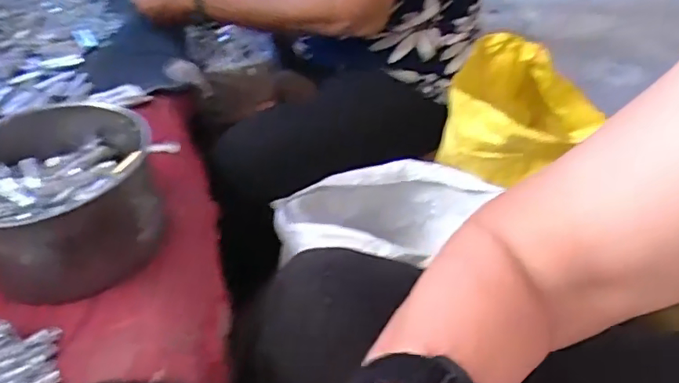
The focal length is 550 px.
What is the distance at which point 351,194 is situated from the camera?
0.602 m

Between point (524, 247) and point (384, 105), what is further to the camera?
point (384, 105)

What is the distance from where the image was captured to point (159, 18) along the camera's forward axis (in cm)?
77.9

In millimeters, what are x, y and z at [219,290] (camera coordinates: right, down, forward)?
(-90, 75, 418)

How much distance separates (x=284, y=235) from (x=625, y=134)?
0.953 feet

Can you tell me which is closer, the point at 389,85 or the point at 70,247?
the point at 70,247

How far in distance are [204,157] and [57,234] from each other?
0.967 ft

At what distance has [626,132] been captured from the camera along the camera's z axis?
9.84 inches

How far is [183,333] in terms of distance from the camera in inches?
14.45

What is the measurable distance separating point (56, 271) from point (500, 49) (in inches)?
20.10

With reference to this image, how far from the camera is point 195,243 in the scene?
0.448m

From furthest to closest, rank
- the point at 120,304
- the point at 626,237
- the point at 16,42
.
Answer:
the point at 16,42 → the point at 120,304 → the point at 626,237

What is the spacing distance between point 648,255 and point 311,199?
38.5 cm

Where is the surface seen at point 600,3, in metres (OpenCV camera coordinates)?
(1.048, -0.754, 2.155)

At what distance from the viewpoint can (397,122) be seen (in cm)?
81.3

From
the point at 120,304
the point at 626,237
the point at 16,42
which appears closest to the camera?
the point at 626,237

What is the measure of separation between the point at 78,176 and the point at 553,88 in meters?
0.526

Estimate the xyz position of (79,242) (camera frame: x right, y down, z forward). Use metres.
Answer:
(-0.169, 0.033, 0.361)

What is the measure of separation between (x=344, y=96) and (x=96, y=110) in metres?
0.394

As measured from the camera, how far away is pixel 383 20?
0.757 metres

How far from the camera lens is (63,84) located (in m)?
0.600

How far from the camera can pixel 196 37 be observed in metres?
0.830
